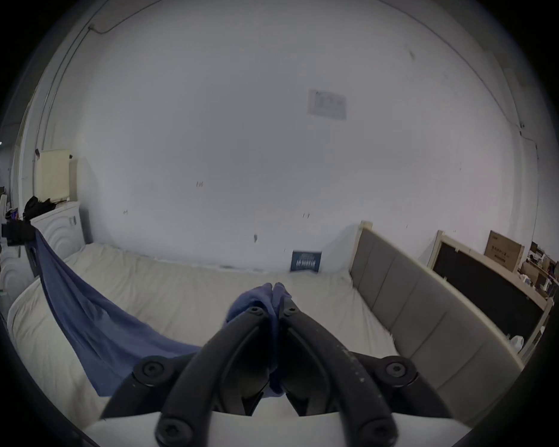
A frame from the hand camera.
(1) Taking point x=144, y=316 as the closer one, how much farther is point x=261, y=91? Measure in cm.
Solution: roughly 29.5 centimeters
(2) In this picture, how far from the camera is point x=181, y=148? Measure in cm.
Solution: roughly 80.7 centimeters
(3) How far is point x=226, y=243 from where the picture was taken? Measure in cm.
Solution: roughly 96.3 centimeters
